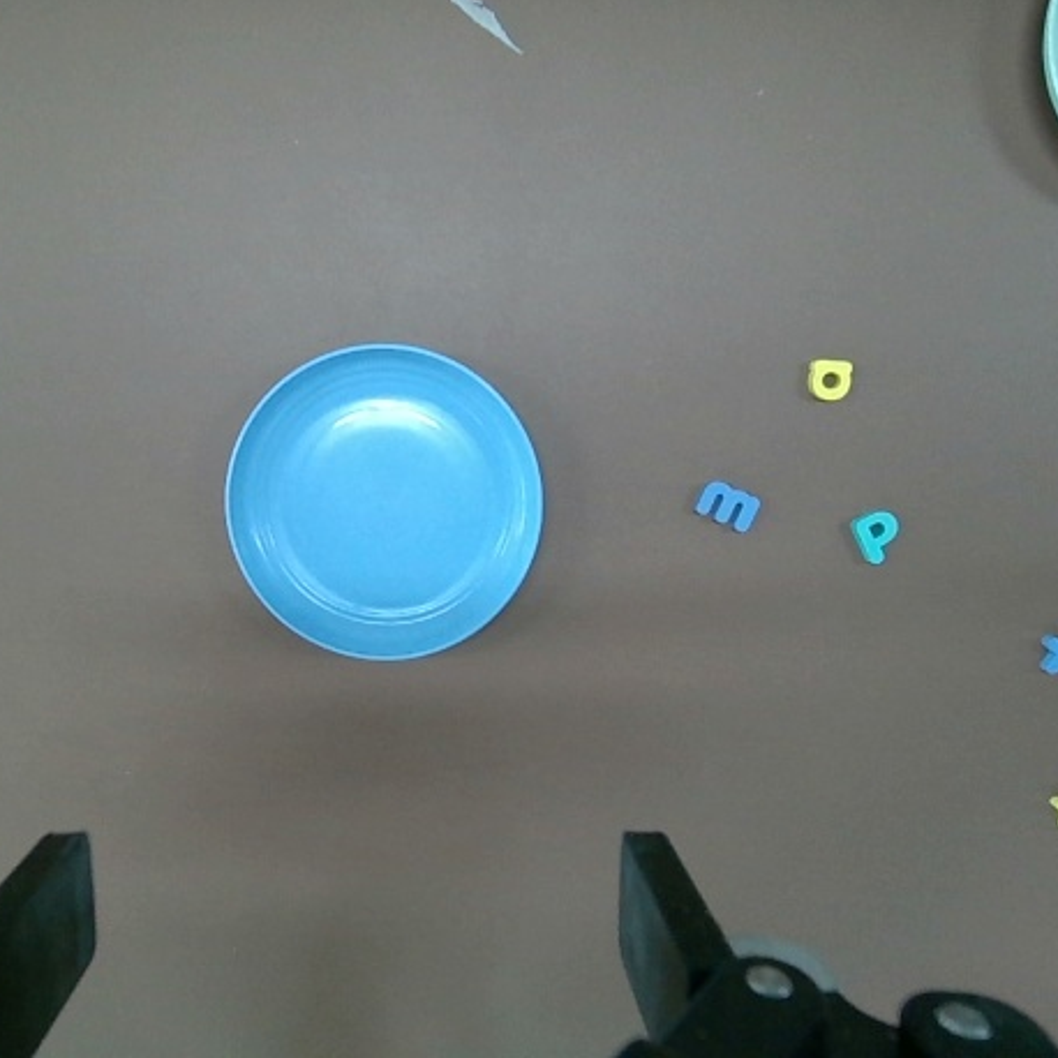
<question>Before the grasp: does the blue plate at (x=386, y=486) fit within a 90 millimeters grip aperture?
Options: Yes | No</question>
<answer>No</answer>
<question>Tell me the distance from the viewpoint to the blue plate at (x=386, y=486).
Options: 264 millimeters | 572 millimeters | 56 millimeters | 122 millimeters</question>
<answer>572 millimeters</answer>
